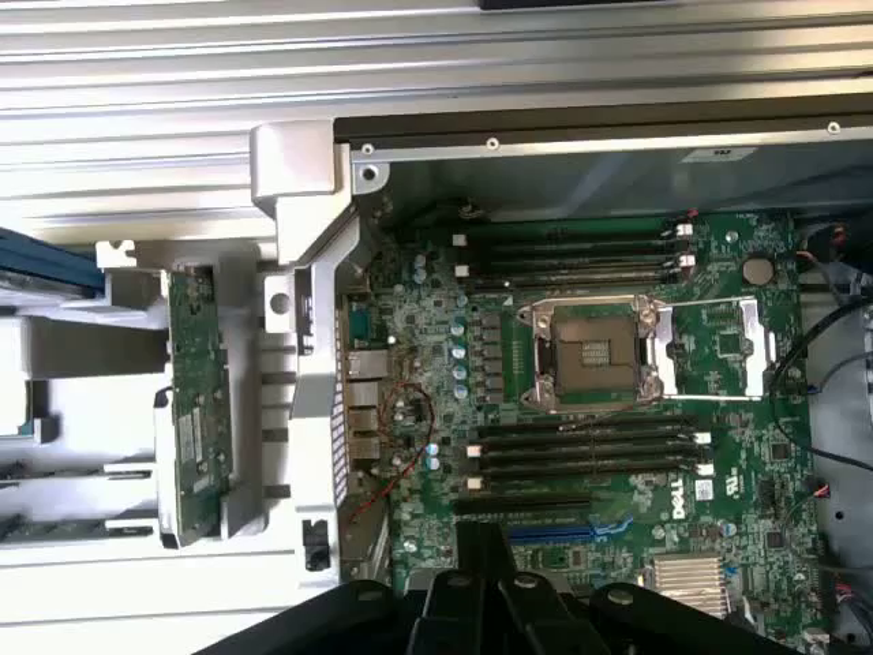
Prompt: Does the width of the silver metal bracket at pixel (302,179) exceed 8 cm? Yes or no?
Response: No

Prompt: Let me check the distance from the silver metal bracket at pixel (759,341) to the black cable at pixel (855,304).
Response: Roughly 7.6 cm in a straight line.

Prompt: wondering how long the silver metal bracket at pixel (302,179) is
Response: close to 5.6 cm

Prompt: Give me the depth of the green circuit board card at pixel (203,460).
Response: 32.3 cm or so.

